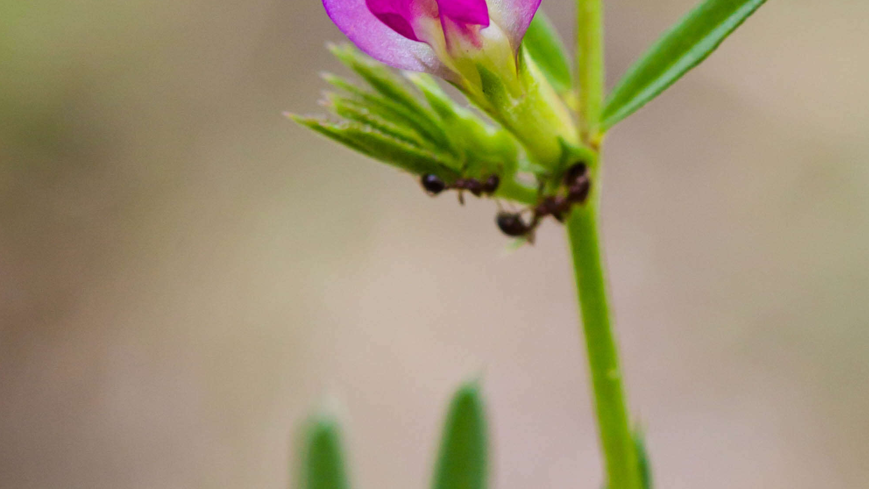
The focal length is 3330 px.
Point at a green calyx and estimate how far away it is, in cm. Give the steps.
Position in the image: (453, 133)
Endpoints: (292, 116), (587, 151)
Apparent size = sqrt((587 - 292)**2 + (151 - 116)**2) = 297 px
Physical size ~ 1.6 cm
Distance from the camera = focal length * physical size / apparent size = 3330 * 1.6 / 297 = 17.9 cm
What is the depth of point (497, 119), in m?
0.180
